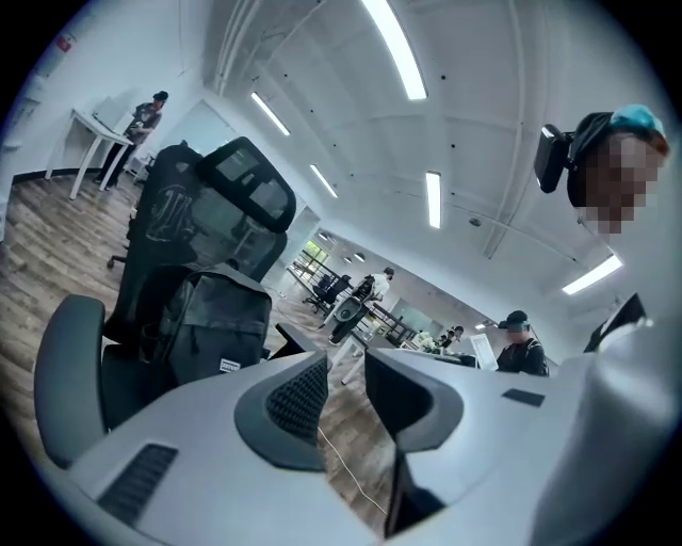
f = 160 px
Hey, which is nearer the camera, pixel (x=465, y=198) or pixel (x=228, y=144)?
pixel (x=228, y=144)
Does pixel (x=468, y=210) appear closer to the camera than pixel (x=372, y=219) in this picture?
yes
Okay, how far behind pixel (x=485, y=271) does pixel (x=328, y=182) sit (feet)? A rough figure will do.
4
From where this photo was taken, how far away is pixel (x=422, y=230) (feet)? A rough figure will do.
13
